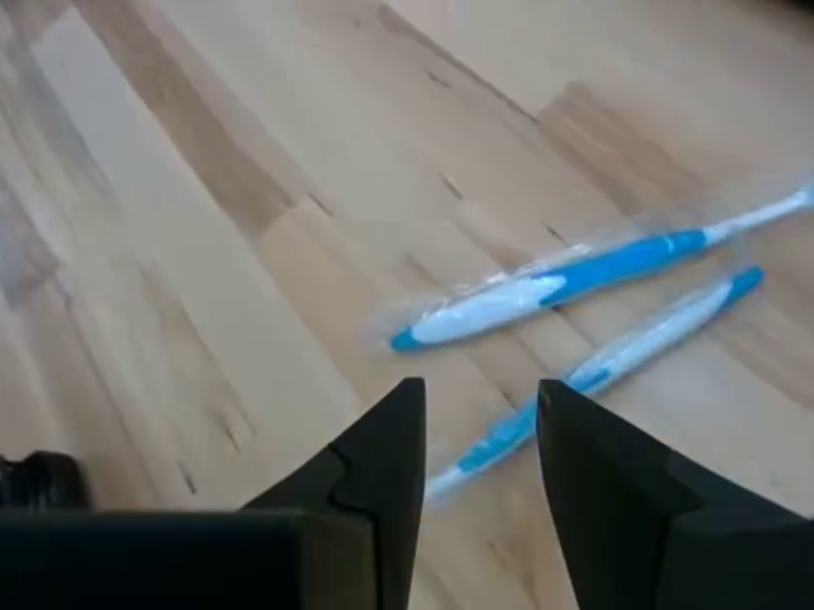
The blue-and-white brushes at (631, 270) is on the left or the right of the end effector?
Right.

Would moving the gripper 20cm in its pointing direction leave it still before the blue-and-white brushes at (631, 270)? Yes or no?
no

